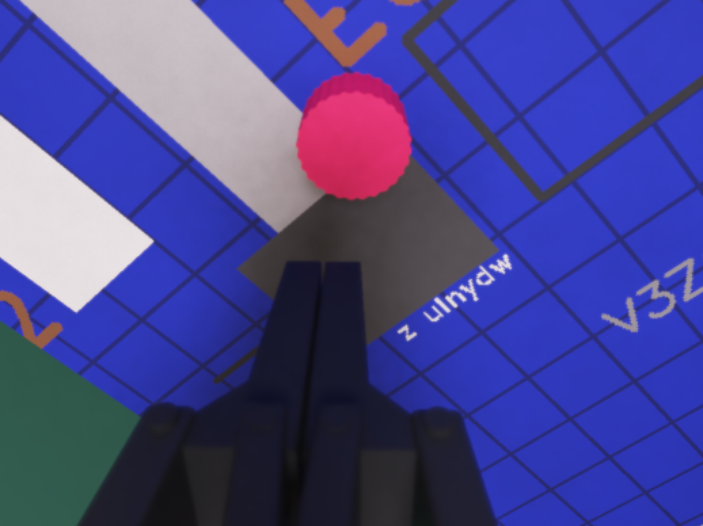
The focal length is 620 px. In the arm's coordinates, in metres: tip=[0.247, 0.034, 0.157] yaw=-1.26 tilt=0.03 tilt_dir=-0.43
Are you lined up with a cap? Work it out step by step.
Cap: at (353, 136)
Spot straight below the gripper: (334, 173)
Offset right in the image ≈ 0.006 m
Offset up in the image ≈ 0.013 m
Image right, in the arm's axes = (cos(yaw), sin(yaw)) = (cos(-1.26), sin(-1.26)) = (0.306, -0.952)
Image up, in the arm's axes = (-sin(yaw), cos(yaw)) = (0.952, 0.306)
Move = offset right × image right + offset up × image up = 0.006 × (0.306, -0.952) + 0.013 × (0.952, 0.306) = (0.014, -0.002) m
New position = tip + move = (0.247, 0.034) + (0.014, -0.002) = (0.261, 0.032) m
Length of the move = √(0.014² + (-0.002)²) = 0.014 m
Lined up (within 0.02 m)? 0.014 < 0.02, so yes
